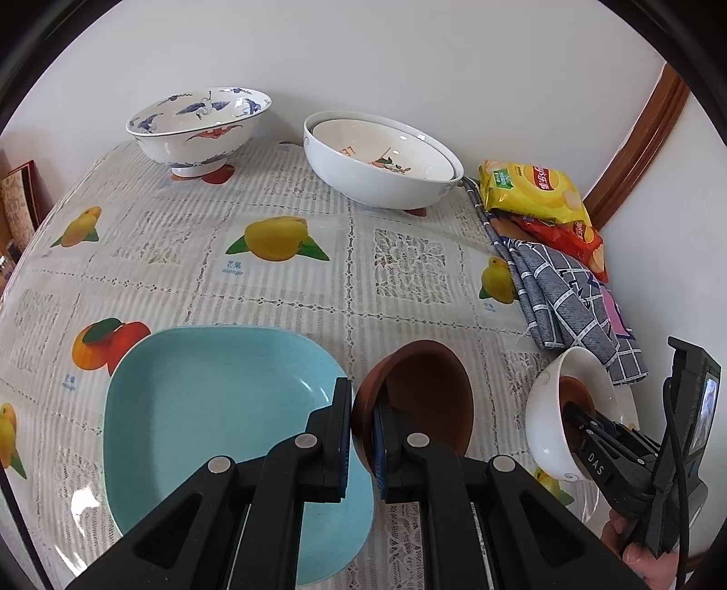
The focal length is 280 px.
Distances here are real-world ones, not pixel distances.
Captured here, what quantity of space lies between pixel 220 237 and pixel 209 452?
7.06 inches

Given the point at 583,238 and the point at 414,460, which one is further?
the point at 583,238

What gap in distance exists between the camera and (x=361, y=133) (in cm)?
33.6

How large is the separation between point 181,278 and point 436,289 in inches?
9.07

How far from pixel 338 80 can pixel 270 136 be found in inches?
5.42

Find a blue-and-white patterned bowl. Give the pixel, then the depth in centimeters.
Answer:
(200, 123), 27.8 centimeters

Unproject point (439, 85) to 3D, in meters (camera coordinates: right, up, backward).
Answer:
(0.122, 0.351, -0.303)

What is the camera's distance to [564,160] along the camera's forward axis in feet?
1.281

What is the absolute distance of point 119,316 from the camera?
161 mm

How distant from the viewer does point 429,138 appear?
33.2 cm

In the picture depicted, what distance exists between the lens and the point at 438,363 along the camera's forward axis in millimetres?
127

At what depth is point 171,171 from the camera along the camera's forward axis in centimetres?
26.1

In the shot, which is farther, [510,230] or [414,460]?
[510,230]

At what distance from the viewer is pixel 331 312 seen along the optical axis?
0.708 feet

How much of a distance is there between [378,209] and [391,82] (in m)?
0.222

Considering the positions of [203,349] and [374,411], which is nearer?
[374,411]

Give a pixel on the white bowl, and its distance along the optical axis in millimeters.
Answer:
(545, 409), 165 millimeters

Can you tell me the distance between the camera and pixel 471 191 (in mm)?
400

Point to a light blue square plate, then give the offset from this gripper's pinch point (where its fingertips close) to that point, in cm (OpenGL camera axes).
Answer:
(218, 409), offset (-8.5, -2.1, -1.7)

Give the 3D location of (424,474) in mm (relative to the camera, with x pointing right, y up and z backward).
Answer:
(17, -42, -64)

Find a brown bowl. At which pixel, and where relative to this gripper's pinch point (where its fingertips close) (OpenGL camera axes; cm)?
(427, 390), offset (3.2, -0.1, 0.5)
